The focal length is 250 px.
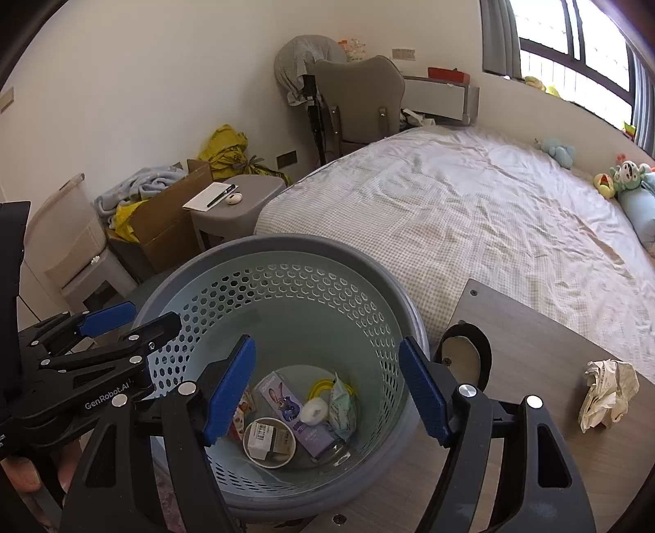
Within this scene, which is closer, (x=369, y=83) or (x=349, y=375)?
(x=349, y=375)

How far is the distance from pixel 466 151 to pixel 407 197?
53.2cm

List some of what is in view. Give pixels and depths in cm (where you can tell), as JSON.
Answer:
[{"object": "cartoon rabbit", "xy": [287, 404], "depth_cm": 33.8}, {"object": "grey perforated trash basket", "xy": [287, 246], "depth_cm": 27.0}, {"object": "wooden desk", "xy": [532, 349], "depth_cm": 16.9}, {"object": "paper cup", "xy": [270, 443], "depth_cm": 26.7}, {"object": "crumpled paper", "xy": [608, 394]}]

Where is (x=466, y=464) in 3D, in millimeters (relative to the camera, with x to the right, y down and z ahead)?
(35, 49, 43)

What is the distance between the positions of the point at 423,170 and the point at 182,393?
0.750 meters

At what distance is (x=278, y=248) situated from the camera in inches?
10.73

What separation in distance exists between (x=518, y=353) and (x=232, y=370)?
226mm

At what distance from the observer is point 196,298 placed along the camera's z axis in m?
0.259

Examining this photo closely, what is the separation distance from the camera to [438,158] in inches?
28.54

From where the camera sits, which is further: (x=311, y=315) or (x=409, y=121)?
(x=409, y=121)

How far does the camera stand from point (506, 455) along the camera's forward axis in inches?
2.15

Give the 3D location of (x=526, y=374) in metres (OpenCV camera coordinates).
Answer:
(0.172, 0.086, 0.155)

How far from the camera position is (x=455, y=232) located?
1.444ft

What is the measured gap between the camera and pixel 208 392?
7.3 cm

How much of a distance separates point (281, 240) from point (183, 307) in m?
0.135

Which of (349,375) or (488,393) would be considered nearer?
(488,393)

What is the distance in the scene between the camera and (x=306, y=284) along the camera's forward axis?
0.985 feet

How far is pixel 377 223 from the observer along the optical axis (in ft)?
1.576
